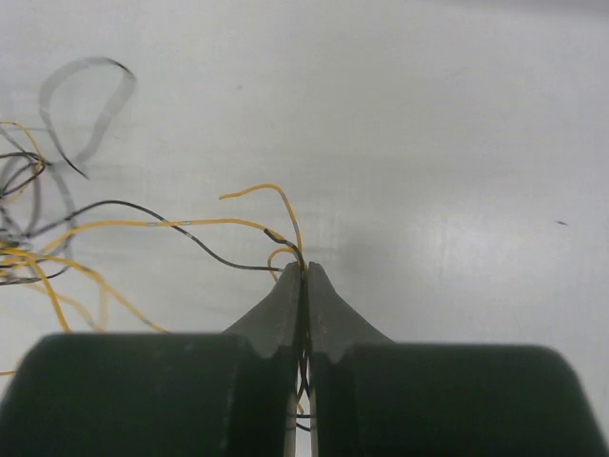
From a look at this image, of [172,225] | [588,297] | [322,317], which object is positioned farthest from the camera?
[172,225]

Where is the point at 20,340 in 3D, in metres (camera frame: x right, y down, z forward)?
(-0.223, 0.083, 0.287)

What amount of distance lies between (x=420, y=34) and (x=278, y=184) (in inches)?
4.95

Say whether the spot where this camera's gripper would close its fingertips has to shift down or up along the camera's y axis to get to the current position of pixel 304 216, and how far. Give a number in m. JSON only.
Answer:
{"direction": "up", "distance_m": 0.028}

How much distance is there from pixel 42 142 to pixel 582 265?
14.77 inches

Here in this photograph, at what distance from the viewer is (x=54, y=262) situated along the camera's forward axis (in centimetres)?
28.0

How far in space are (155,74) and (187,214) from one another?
0.102 metres

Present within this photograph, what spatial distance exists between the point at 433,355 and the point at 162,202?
0.256 metres

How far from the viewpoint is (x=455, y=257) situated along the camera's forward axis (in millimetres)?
221

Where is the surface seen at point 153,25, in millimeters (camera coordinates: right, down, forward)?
(-108, -147, 260)

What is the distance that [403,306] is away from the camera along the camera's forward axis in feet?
0.746

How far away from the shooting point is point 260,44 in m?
0.244

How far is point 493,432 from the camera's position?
1.15 inches

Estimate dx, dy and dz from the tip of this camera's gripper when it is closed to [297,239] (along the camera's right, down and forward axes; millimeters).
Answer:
(-4, -14, 91)

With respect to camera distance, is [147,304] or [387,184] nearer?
[387,184]

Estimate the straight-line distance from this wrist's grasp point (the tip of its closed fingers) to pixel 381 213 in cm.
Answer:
9.8

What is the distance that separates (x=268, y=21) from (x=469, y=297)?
21.7 cm

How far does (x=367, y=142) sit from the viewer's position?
23.1 centimetres

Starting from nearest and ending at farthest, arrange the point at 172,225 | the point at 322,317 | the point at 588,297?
1. the point at 322,317
2. the point at 588,297
3. the point at 172,225

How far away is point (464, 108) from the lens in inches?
8.62

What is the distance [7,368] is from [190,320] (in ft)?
0.545

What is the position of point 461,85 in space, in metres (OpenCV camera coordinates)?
(0.092, -0.088, 0.219)

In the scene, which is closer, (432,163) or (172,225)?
(432,163)

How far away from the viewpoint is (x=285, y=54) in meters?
0.241

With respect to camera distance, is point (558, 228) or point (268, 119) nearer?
point (558, 228)

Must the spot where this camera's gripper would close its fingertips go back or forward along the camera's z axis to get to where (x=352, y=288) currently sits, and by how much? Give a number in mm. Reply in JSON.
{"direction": "forward", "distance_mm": 84}

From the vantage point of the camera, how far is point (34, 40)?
28.1cm
